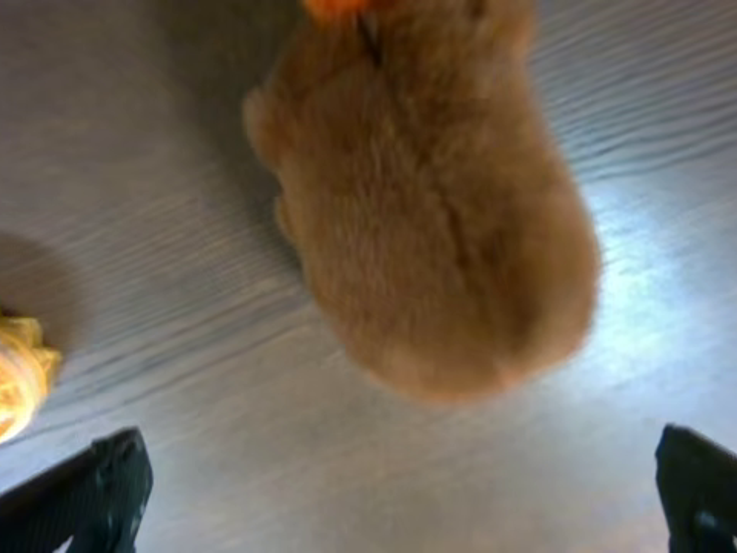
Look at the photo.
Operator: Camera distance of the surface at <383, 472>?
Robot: Its depth is about 9.7 inches.
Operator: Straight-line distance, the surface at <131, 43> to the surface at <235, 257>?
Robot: It's about 3.0 inches.
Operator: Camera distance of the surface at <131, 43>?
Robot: About 6.0 inches from the camera.
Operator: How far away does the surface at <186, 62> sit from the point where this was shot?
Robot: The camera is 6.1 inches from the surface at <186, 62>.
